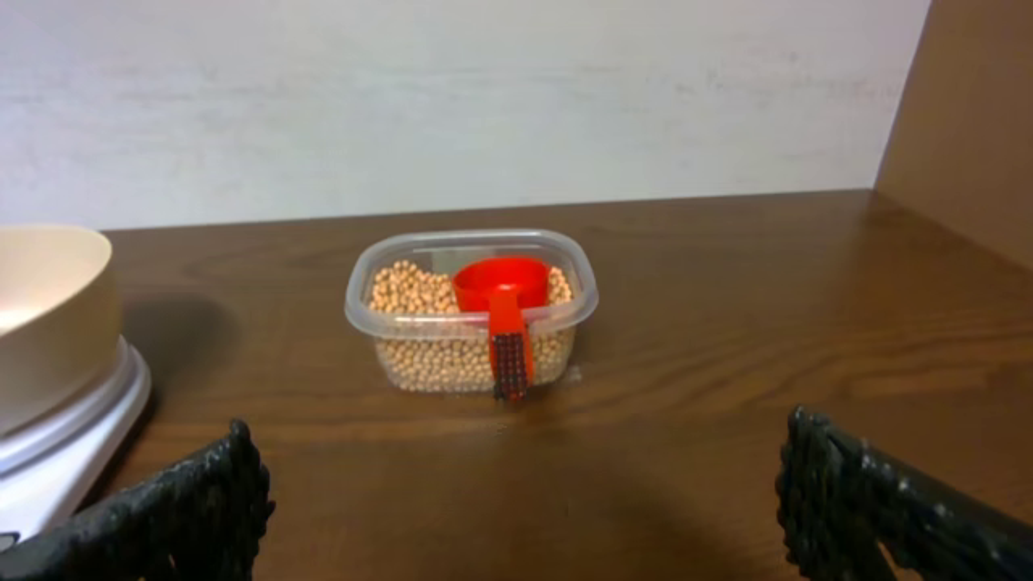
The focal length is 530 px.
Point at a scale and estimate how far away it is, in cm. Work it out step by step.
Pixel: (58, 451)
Opposite edges: (40, 416), (94, 481)
Span in pixels = sqrt((94 - 40)^2 + (481 - 416)^2) = 85 px
Actual span: about 4.4 cm
Distance from the camera = focal length * actual span / span in pixels = 530 * 4.4 / 85 = 27.4 cm
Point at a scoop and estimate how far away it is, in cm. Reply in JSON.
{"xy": [501, 275], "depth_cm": 36.2}
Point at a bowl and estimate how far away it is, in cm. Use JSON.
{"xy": [58, 336], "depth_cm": 26.5}
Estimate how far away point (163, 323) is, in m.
0.423
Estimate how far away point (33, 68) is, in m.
0.485
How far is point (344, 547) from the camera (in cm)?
25.8
